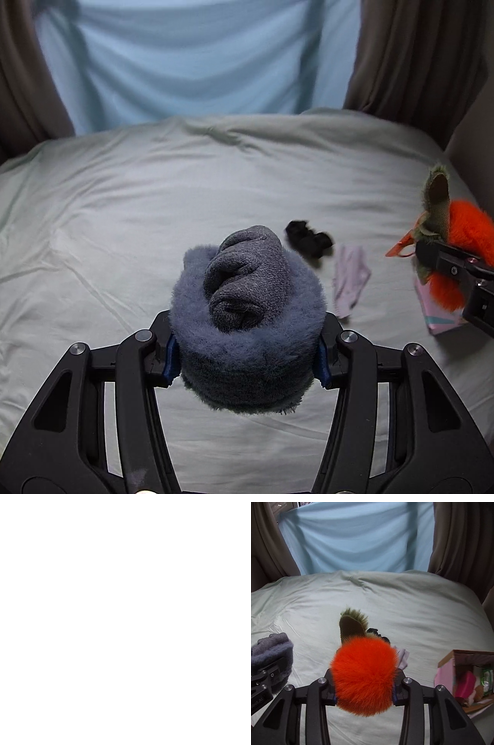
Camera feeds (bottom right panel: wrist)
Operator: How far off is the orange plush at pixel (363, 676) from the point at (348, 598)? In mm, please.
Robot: 493 mm.
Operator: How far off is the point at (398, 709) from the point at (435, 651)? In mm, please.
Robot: 223 mm.
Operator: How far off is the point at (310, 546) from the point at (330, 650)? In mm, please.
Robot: 952 mm.
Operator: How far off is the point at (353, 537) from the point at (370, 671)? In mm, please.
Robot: 927 mm.
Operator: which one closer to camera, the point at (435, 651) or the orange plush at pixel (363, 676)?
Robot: The orange plush at pixel (363, 676).
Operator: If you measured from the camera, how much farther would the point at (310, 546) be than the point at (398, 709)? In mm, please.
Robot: 488 mm.
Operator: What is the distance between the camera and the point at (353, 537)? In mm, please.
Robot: 677 mm.
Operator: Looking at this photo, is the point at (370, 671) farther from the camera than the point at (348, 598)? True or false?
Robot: False.
